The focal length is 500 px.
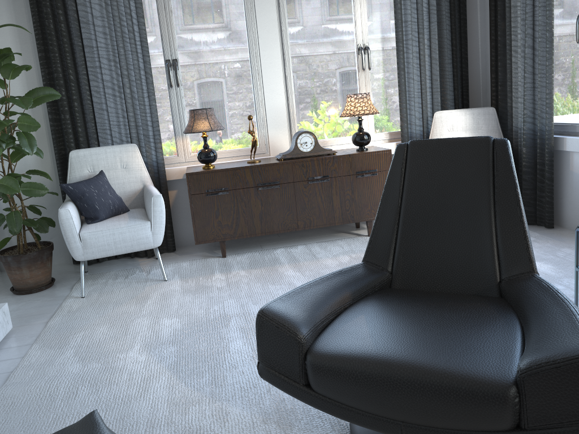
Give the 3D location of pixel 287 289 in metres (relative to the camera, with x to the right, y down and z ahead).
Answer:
(-0.01, 0.50, 2.70)

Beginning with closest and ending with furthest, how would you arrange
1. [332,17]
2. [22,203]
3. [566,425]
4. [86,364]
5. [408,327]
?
1. [566,425]
2. [408,327]
3. [86,364]
4. [22,203]
5. [332,17]

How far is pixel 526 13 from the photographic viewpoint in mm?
3223

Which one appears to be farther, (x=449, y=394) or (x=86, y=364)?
(x=86, y=364)

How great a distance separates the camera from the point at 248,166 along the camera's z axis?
329 centimetres

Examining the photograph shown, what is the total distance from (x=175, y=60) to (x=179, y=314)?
6.22 ft

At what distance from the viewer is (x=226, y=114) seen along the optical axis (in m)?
3.71

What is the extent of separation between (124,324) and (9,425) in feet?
2.56

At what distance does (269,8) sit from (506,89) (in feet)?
5.94

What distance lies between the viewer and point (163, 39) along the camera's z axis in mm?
3522

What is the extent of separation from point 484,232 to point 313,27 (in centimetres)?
258

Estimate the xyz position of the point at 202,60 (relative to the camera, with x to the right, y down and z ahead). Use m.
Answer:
(-0.63, -0.98, 3.62)

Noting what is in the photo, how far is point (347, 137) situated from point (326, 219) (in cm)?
78

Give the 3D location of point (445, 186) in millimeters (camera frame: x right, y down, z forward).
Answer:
(519, -36, 1664)

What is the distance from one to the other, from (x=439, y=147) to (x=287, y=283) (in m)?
1.37

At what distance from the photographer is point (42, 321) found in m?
2.60

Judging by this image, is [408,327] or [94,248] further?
[94,248]

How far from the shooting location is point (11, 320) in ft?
8.21

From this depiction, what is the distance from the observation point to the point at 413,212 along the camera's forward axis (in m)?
1.69

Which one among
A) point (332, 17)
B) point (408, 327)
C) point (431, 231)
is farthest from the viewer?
point (332, 17)

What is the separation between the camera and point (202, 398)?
1753 mm

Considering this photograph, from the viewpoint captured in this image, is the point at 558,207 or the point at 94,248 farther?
the point at 558,207

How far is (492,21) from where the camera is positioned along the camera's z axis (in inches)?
142
